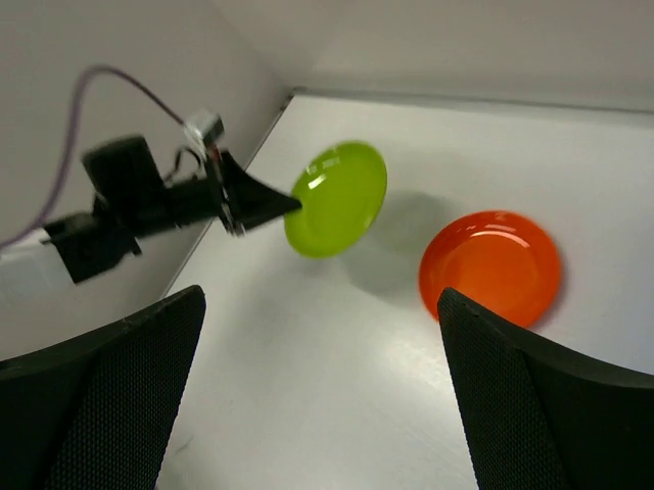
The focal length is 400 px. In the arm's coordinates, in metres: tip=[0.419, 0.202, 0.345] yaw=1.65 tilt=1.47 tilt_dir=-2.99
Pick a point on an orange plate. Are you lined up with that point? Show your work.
Orange plate: at (494, 255)
Spot straight below the gripper: (511, 419)
Error right in the image: about 0.020 m (as if seen from straight overhead; perspective puts the point's pixel left of the landing spot)
Error up in the image: about 0.168 m
Image right, in the arm's axes = (cos(yaw), sin(yaw)) = (cos(1.65), sin(1.65)) = (-0.079, 0.997)
Image up, in the arm's axes = (-sin(yaw), cos(yaw)) = (-0.997, -0.079)
Move = error right * image right + error up * image up = 0.020 * (-0.079, 0.997) + 0.168 * (-0.997, -0.079) = (-0.169, 0.007) m
Goal = tip + move = (0.419, 0.202) + (-0.169, 0.007) = (0.250, 0.209) m
Length of the move = sqrt((-0.169)^2 + 0.007^2) = 0.169 m
Lined up (within 0.02 m)? 0.169 >= 0.02, so no
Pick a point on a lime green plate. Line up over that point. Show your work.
Lime green plate: at (339, 189)
Spot straight below the gripper: (511, 419)
Error right in the image: about -0.126 m
Error up in the image: about 0.261 m
Image right, in the arm's axes = (cos(yaw), sin(yaw)) = (cos(1.65), sin(1.65)) = (-0.079, 0.997)
Image up, in the arm's axes = (-sin(yaw), cos(yaw)) = (-0.997, -0.079)
Move = error right * image right + error up * image up = -0.126 * (-0.079, 0.997) + 0.261 * (-0.997, -0.079) = (-0.250, -0.146) m
Goal = tip + move = (0.419, 0.202) + (-0.250, -0.146) = (0.169, 0.056) m
Length of the move = sqrt((-0.250)^2 + (-0.146)^2) = 0.290 m
Lined up before moving (within 0.02 m)? 0.290 >= 0.02, so no
